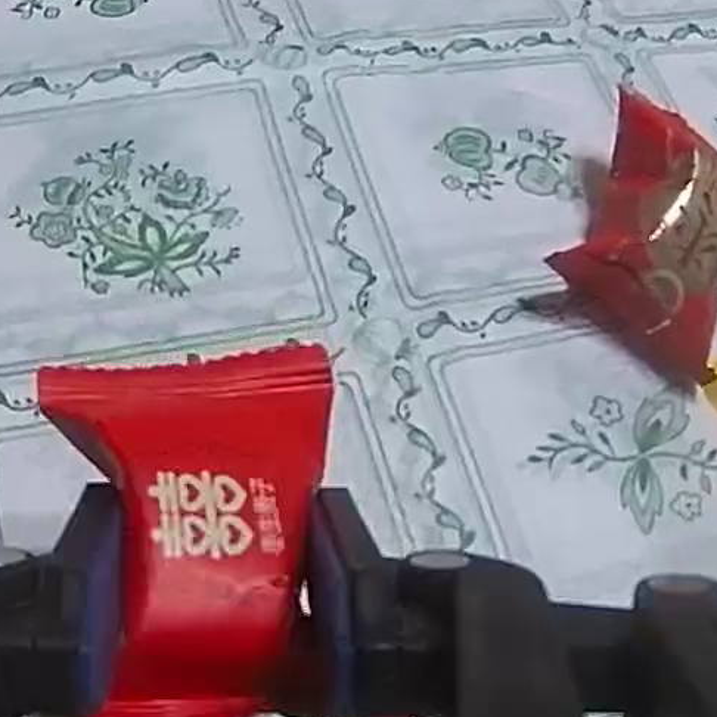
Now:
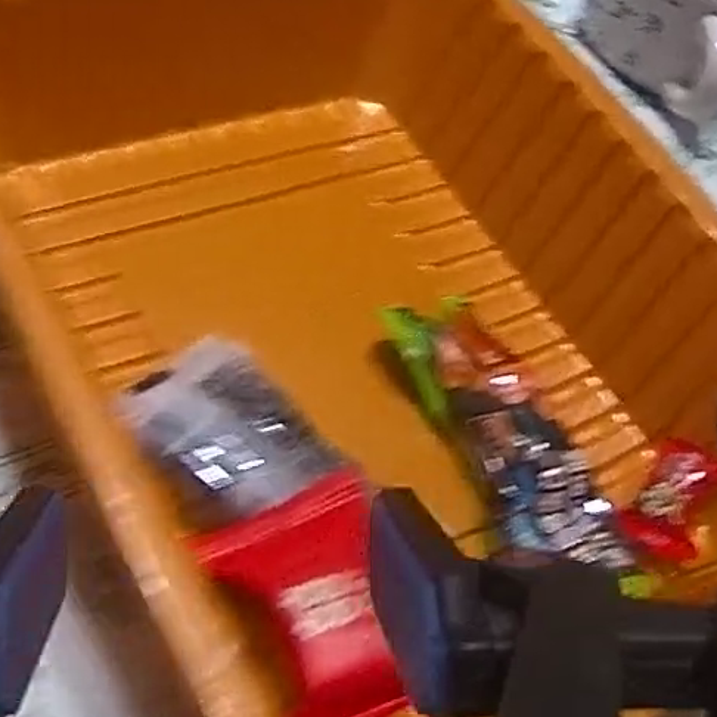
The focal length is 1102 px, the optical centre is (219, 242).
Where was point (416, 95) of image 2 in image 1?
out of view
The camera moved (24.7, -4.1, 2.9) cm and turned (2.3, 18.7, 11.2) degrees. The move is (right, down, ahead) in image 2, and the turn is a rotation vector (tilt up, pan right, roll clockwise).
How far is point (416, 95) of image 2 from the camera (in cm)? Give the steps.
Same point in image 1: out of view, so can't triangulate
Depth ≈ 40.1 cm
